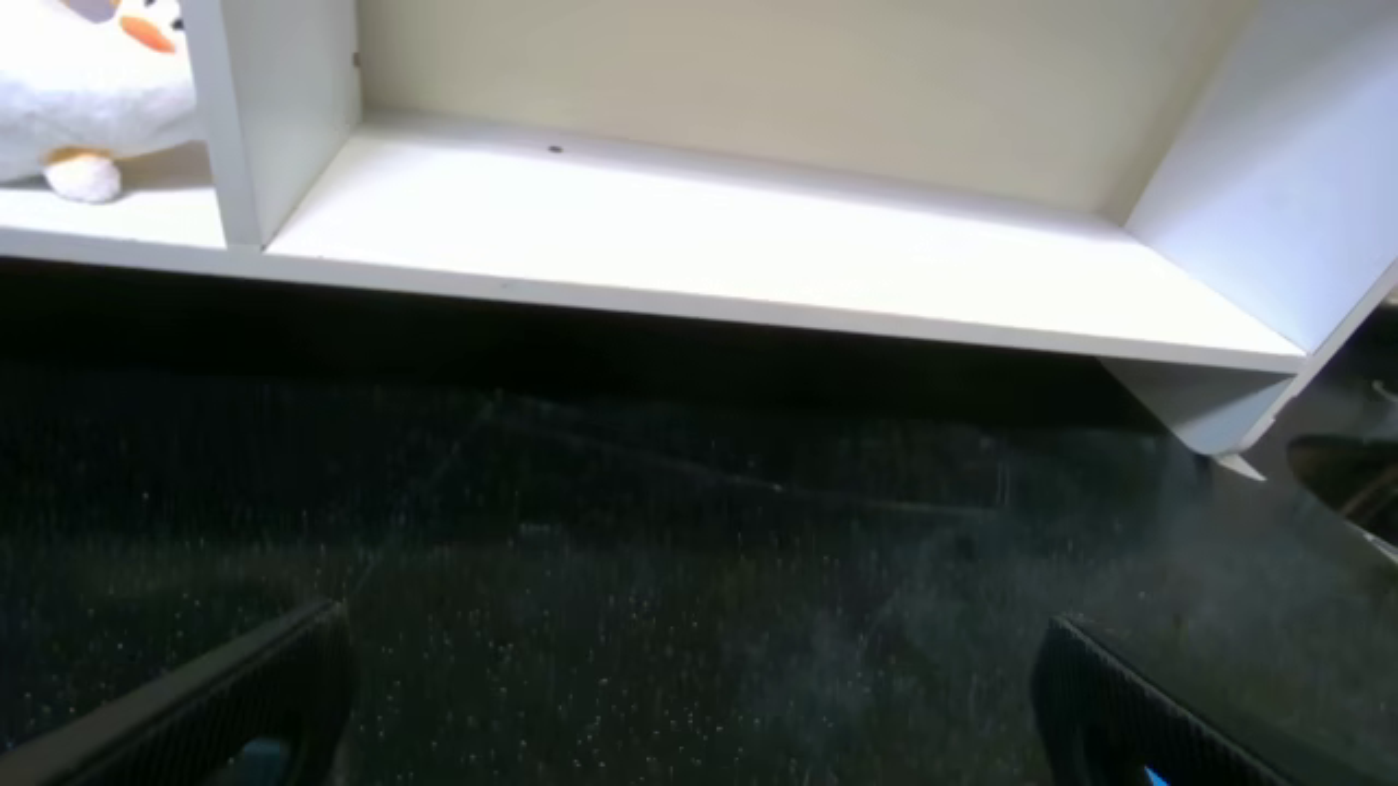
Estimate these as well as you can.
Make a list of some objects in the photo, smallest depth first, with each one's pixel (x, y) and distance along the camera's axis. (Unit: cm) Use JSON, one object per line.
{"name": "white plush toy", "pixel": [79, 97], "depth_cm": 26.9}
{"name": "white shelf", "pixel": [169, 197], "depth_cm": 29.5}
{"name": "white shelf", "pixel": [603, 225], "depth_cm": 35.2}
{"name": "white shelf", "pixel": [1073, 105], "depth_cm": 49.5}

